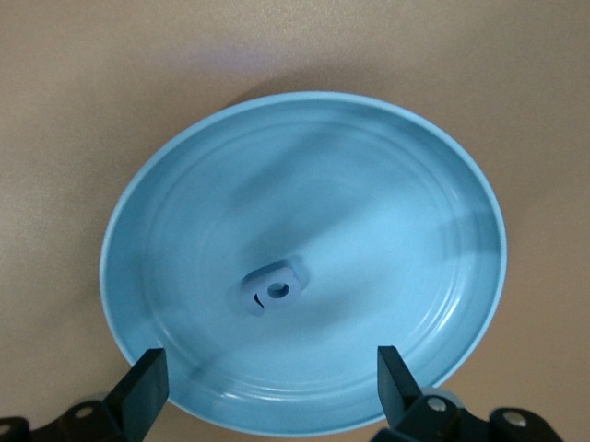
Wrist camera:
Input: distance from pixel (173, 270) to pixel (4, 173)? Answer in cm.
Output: approx. 8.9 cm
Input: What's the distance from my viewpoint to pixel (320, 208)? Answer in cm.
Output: approx. 17.9 cm
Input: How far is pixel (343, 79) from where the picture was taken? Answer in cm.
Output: approx. 16.0 cm
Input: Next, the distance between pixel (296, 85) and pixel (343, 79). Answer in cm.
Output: approx. 2.1 cm
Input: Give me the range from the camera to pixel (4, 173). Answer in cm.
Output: approx. 16.4 cm
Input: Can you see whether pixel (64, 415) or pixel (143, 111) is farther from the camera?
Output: pixel (143, 111)
